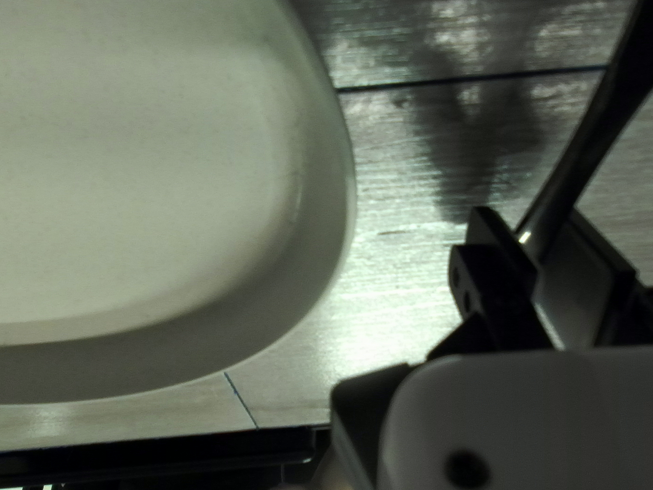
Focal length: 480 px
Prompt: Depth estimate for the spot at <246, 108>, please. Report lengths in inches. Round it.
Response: 5 in

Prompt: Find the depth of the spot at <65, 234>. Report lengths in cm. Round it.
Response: 16 cm

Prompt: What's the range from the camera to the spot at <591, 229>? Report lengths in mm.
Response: 139 mm

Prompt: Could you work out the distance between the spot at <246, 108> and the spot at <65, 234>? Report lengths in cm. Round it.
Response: 8 cm

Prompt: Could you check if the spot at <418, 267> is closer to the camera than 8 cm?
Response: No

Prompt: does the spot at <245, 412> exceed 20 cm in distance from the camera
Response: Yes

